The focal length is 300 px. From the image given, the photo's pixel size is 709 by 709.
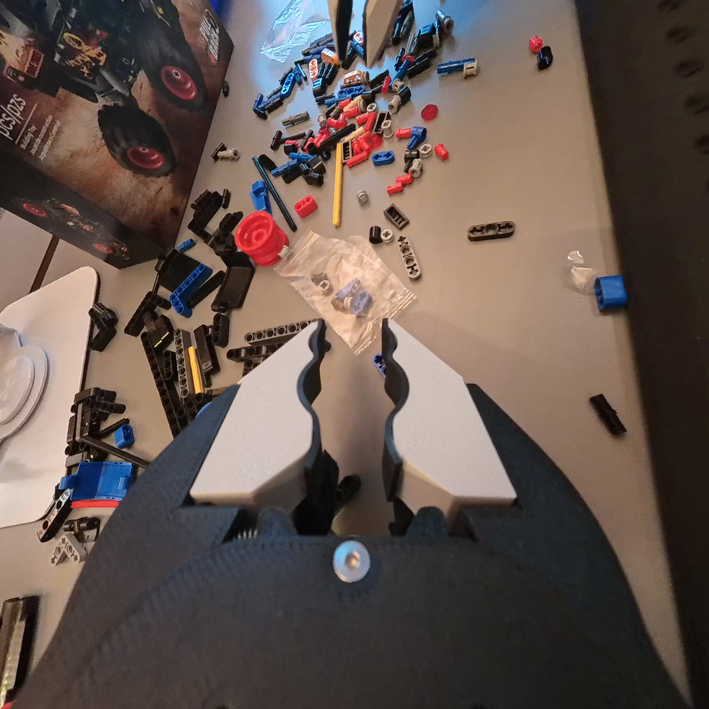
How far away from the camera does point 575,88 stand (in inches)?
6.63

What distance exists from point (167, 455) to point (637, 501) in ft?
0.525

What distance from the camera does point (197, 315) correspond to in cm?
22.5

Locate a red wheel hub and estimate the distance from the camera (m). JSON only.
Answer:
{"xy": [261, 238], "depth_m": 0.209}

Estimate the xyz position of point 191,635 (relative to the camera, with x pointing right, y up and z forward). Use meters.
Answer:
(-0.023, -0.039, 0.041)

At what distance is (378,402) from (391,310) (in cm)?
5.2

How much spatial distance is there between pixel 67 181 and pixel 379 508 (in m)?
0.274

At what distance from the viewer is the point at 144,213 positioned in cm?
23.5

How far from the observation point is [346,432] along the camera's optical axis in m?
0.160

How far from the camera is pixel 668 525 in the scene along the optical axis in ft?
0.343

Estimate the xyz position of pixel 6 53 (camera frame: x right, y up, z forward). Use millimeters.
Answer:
(-193, 167, 165)

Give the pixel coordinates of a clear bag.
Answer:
(345, 291)

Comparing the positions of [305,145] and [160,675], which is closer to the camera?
[160,675]

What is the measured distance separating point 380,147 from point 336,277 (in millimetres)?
103

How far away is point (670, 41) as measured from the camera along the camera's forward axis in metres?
0.137

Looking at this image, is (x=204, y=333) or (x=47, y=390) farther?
(x=47, y=390)

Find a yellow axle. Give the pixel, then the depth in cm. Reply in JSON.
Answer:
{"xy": [337, 184], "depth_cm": 20.4}

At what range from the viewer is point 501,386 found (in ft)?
0.458

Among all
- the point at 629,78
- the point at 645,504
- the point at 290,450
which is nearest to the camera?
the point at 290,450

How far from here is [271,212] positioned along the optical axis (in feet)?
0.748
